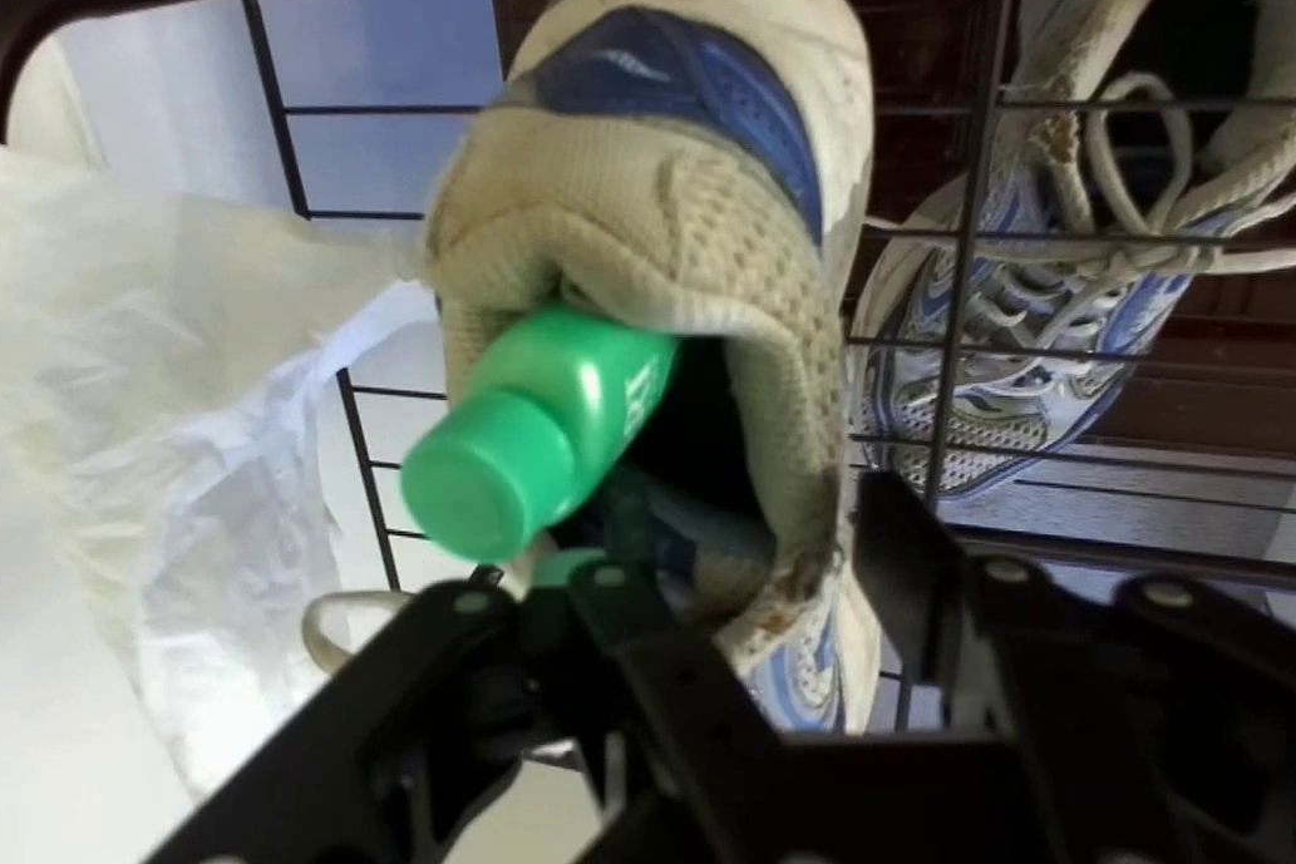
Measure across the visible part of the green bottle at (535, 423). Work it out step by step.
Actual span ≈ 2.6 cm
Opposite edges: (471, 375), (604, 476)
Span in pixels = √((604 - 471)² + (476 - 375)²) = 167 px
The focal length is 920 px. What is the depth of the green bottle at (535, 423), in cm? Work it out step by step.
Depth = focal length × actual span / span in pixels = 920 × 2.6 / 167 = 14.3 cm
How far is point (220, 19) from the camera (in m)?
0.665
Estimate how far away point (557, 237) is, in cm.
14.3
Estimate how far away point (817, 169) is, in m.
0.176
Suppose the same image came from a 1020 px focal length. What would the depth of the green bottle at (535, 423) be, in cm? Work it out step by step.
Depth = focal length × actual span / span in pixels = 1020 × 2.6 / 167 = 15.9 cm
